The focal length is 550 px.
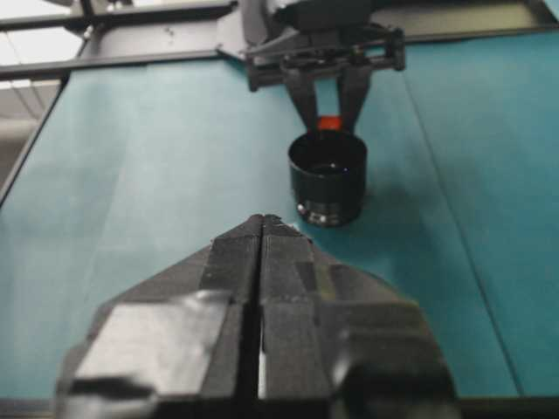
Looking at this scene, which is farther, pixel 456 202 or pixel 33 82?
pixel 33 82

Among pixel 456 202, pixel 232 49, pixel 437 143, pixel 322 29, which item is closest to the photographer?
pixel 322 29

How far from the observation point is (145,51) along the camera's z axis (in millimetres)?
834

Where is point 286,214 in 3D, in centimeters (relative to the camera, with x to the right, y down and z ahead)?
(-0.4, -2.0, 53.7)

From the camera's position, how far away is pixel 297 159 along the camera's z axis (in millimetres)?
516

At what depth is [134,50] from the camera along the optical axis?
840 mm

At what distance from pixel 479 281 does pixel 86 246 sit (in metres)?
0.362

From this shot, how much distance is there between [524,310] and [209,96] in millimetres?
475

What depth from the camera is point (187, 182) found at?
1.918ft

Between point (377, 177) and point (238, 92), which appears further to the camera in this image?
point (238, 92)

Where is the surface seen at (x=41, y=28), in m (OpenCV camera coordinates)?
(-0.435, -0.362, 0.944)

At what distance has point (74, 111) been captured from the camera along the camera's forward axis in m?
0.714

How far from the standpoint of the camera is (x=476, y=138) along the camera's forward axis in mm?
608

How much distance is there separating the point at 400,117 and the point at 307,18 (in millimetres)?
230

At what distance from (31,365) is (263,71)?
31.7 cm

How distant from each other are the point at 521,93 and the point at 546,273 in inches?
12.03

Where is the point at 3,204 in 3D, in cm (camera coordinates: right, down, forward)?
(-30.7, -3.2, 57.9)

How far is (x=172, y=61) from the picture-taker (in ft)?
2.625

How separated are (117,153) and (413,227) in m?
0.351

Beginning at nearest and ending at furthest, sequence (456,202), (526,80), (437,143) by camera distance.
(456,202) < (437,143) < (526,80)

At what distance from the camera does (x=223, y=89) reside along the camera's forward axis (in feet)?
2.392

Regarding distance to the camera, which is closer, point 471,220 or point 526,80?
point 471,220

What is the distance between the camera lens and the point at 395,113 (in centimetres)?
65.7
